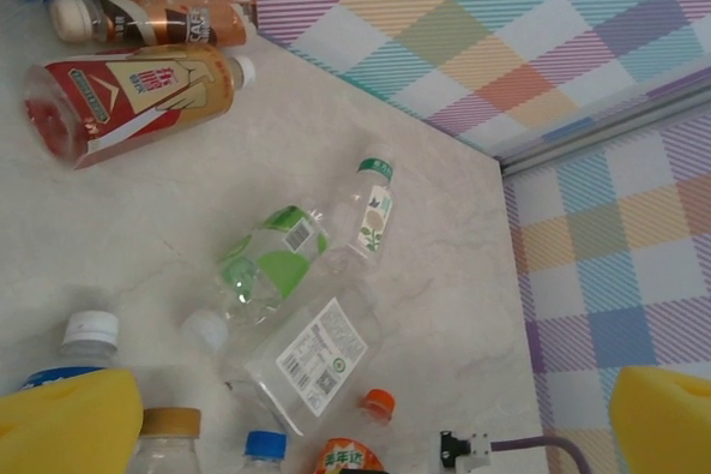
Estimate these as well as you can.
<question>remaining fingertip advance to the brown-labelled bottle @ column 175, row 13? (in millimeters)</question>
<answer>Around 355 millimetres</answer>
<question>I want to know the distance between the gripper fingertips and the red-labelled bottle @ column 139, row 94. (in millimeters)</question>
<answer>Around 312 millimetres</answer>
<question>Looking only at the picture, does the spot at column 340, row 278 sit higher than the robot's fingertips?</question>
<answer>Yes</answer>
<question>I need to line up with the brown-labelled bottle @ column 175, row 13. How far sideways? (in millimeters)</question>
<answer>Left 162 millimetres</answer>
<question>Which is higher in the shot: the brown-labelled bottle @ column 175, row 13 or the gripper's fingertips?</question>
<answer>The brown-labelled bottle @ column 175, row 13</answer>
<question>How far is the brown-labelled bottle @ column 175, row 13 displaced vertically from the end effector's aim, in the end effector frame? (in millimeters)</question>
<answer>Up 52 millimetres</answer>
